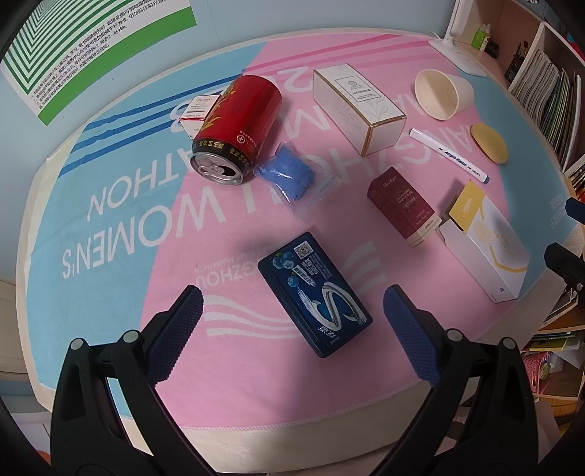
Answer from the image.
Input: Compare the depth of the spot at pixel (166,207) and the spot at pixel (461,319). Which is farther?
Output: the spot at pixel (166,207)
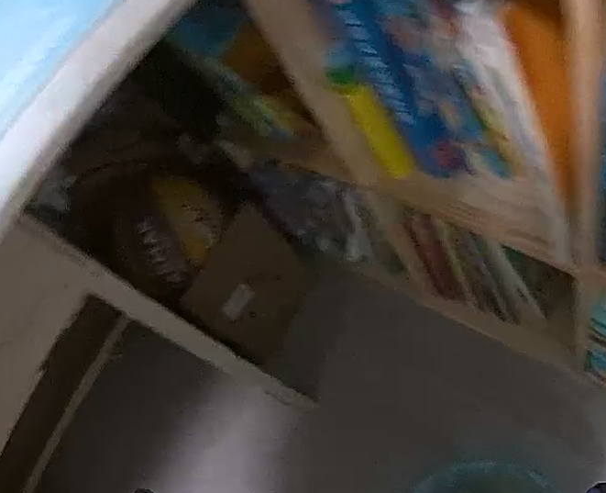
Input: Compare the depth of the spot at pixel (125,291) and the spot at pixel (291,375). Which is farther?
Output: the spot at pixel (291,375)
